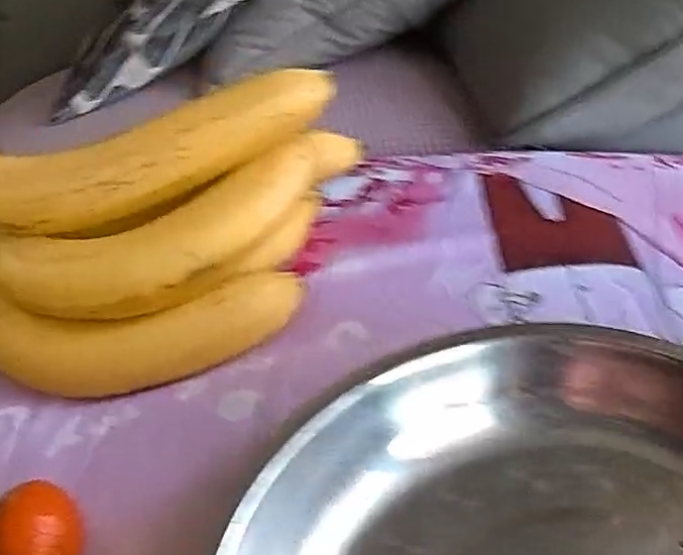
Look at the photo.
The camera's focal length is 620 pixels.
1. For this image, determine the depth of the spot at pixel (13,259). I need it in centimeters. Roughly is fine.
26 centimeters.
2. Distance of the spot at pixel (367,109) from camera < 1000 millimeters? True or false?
True.
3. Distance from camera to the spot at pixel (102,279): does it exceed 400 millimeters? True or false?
False.
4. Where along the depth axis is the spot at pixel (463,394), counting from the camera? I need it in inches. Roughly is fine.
9 inches.
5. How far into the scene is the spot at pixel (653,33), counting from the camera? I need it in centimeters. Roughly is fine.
41 centimeters.
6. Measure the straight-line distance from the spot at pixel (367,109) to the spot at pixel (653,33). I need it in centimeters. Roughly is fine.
24 centimeters.
